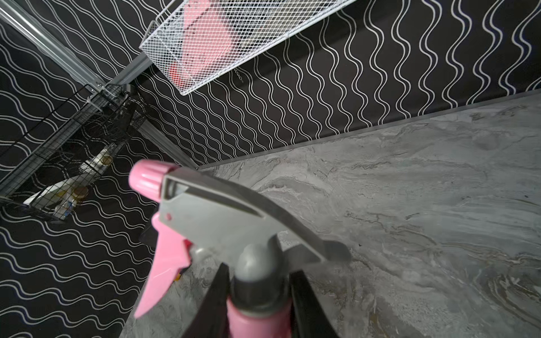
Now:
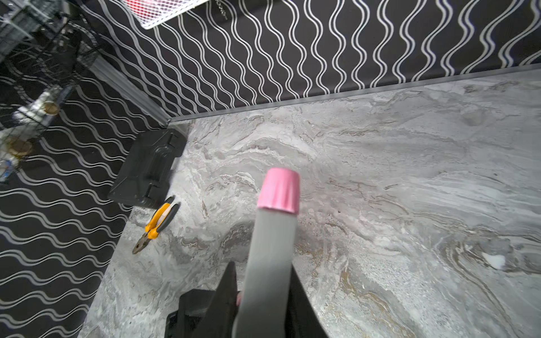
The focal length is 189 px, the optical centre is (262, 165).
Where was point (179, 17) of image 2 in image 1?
[208, 85]
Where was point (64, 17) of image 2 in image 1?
[126, 94]
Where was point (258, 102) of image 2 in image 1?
[274, 146]
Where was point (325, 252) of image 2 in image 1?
[349, 291]
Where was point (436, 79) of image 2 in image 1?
[441, 111]
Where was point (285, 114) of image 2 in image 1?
[299, 154]
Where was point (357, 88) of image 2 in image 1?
[366, 126]
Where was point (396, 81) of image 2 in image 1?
[402, 117]
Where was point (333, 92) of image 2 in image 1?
[343, 132]
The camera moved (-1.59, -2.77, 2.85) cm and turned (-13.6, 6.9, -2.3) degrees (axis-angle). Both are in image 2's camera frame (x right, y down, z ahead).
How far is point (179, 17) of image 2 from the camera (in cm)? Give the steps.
Match in image 1: (208, 85)
Lens distortion: small, but non-square pixels can throw off triangulation
Depth ≈ 44.0 cm
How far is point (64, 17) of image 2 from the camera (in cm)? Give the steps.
Match in image 1: (126, 94)
Lens distortion: small, but non-square pixels can throw off triangulation
Depth ≈ 40.7 cm
